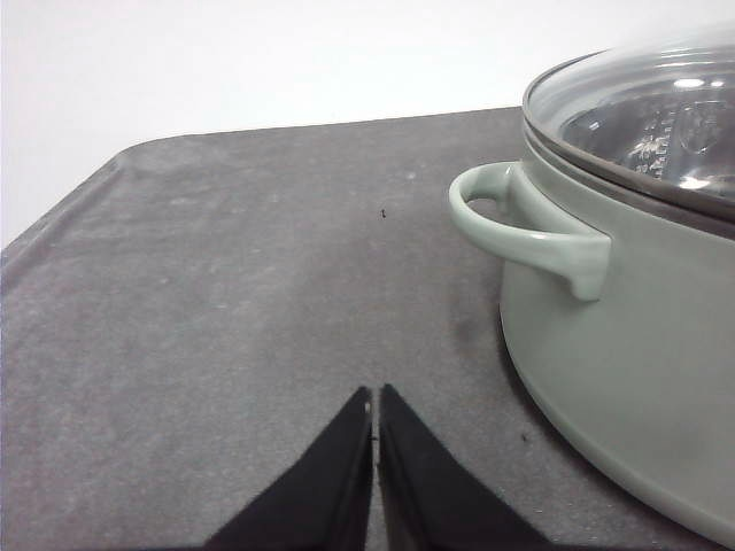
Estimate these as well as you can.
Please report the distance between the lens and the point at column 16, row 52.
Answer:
approx. 26.6 inches
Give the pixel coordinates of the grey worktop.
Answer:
column 231, row 299
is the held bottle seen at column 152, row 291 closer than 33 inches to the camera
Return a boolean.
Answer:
I'd need a view that shows the held bottle, and this one doesn't.
